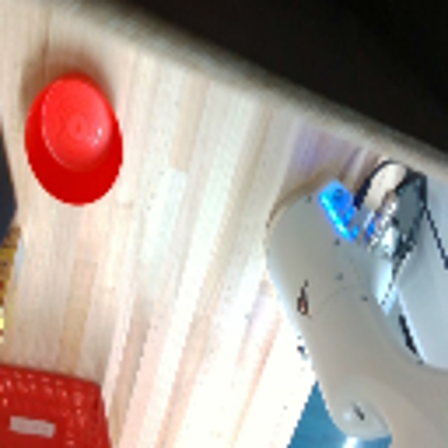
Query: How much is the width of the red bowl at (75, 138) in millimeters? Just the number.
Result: 117
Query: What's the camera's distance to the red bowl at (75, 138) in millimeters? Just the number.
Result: 586
